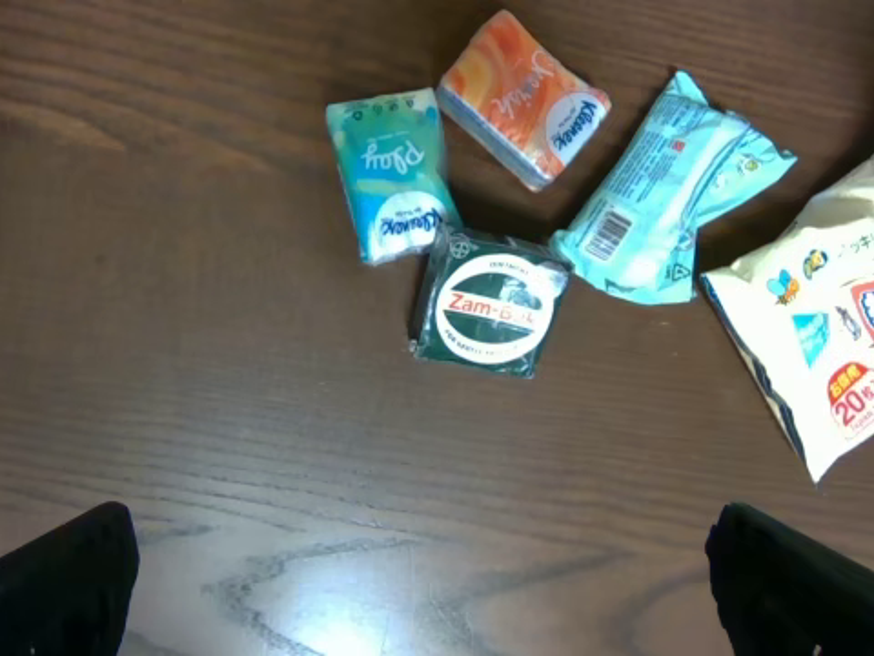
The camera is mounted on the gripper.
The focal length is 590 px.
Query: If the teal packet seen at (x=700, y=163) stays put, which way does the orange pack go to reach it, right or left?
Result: right
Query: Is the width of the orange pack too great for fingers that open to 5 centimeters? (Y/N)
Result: Y
